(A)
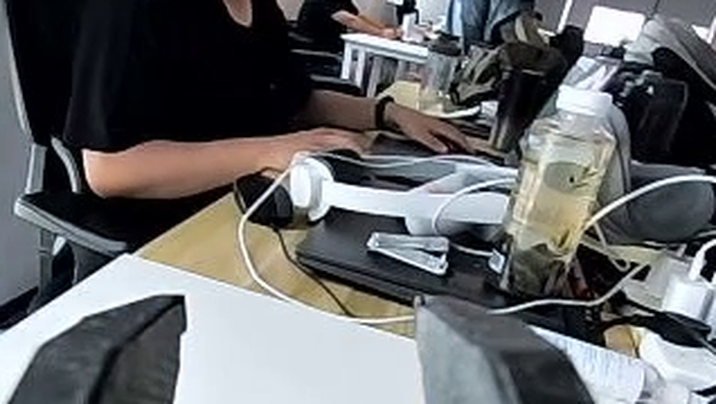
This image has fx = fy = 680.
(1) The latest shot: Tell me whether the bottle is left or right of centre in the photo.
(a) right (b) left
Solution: a
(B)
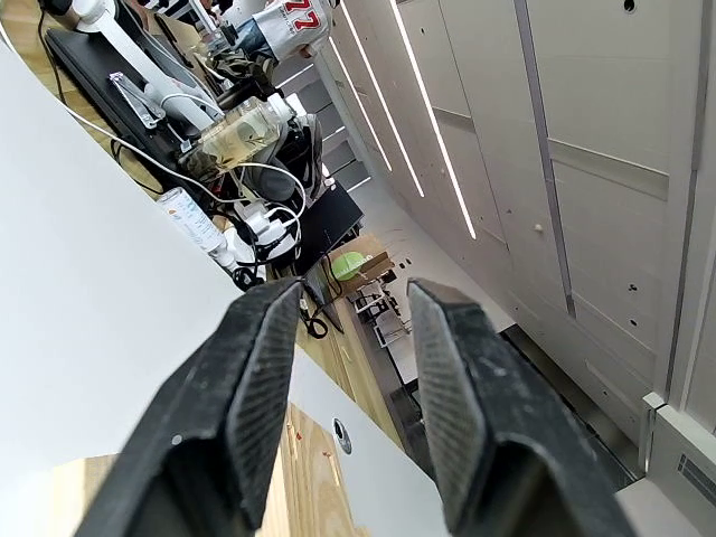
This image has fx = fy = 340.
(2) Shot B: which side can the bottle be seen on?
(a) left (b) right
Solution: a
